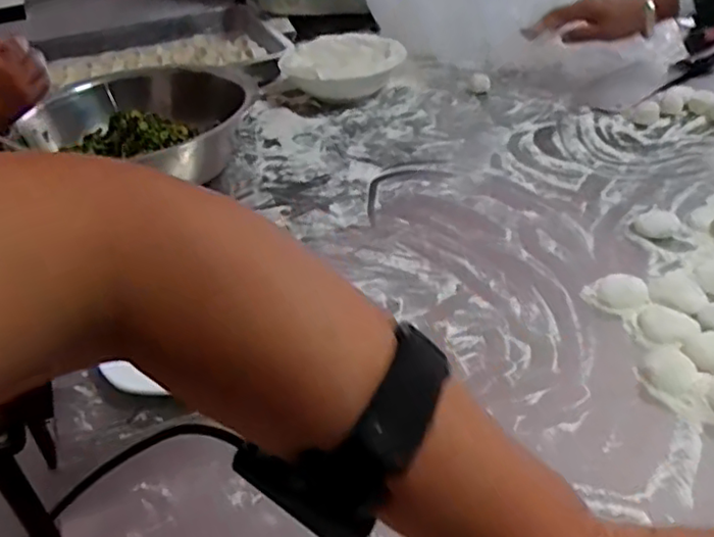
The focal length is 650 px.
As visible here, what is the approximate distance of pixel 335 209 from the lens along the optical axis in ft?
2.172

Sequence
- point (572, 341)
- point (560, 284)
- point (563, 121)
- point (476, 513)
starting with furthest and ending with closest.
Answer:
point (563, 121), point (560, 284), point (572, 341), point (476, 513)

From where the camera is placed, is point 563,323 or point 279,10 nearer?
point 563,323

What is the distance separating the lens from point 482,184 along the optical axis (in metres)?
0.682

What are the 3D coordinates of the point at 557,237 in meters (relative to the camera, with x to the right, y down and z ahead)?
(0.183, -0.028, 0.598)

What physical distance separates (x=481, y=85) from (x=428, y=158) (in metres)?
0.195

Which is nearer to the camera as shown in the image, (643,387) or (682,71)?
(643,387)

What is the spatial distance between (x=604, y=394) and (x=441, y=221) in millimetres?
243

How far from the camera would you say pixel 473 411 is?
0.246m

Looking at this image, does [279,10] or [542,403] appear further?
[279,10]

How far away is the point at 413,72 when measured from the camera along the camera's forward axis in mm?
955

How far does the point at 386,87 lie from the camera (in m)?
0.900

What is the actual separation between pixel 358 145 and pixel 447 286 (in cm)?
28.5

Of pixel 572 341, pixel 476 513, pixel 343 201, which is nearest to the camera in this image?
pixel 476 513

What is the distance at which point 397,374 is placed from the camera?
0.794 ft

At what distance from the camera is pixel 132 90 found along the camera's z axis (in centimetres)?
83.5

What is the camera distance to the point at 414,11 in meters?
0.967

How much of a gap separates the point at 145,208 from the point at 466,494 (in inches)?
6.05

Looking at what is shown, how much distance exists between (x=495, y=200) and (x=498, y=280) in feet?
0.402

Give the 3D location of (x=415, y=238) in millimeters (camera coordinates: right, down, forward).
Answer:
(55, -28, 613)

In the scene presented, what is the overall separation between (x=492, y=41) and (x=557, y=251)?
0.451m

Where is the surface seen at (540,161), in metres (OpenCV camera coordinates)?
(0.198, -0.115, 0.710)

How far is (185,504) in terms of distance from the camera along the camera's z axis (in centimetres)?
40.5
